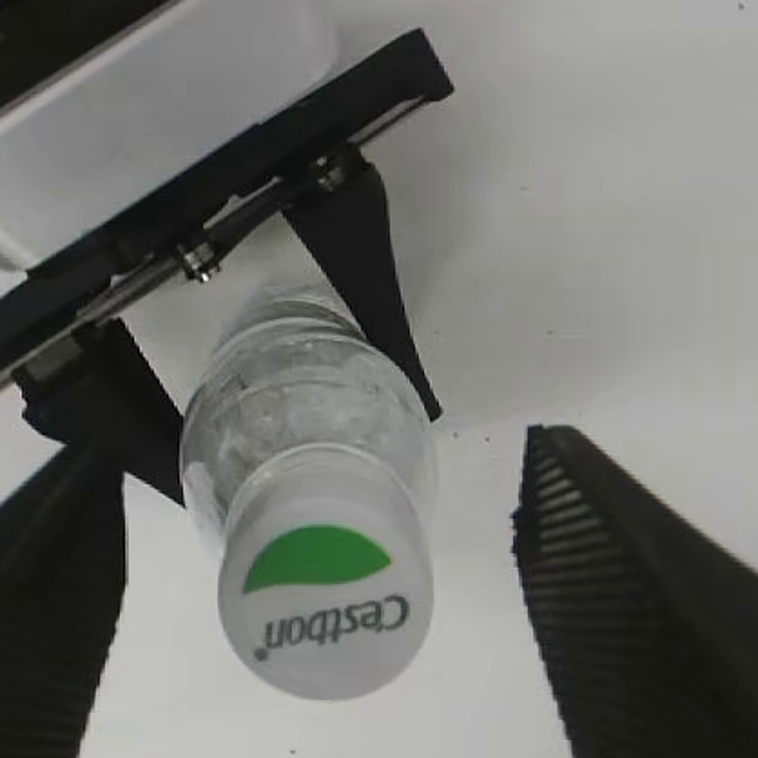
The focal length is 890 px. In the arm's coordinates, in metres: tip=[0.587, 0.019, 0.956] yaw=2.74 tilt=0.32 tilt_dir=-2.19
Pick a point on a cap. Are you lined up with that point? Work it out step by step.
Cap: pixel (323, 613)
Going straight down, the gripper lands at: (317, 463)
Gap right in the picture ≈ 0.000 m
Gap up in the picture ≈ -0.021 m
Picture right, in the arm's axes = (cos(yaw), sin(yaw)) = (cos(2.74), sin(2.74)) = (-0.920, 0.391)
Picture up, in the arm's axes = (-sin(yaw), cos(yaw)) = (-0.391, -0.920)
Move = gap right · picture right + gap up · picture up = 0.000 · (-0.920, 0.391) + (-0.021) · (-0.391, -0.920) = (0.008, 0.019) m
Target = tip + move = (0.587, 0.019) + (0.008, 0.019) = (0.595, 0.038) m
Length of the move = √(0.008² + 0.019²) = 0.021 m
Lined up (within 0.02 m)? 0.021 ≥ 0.02, so no
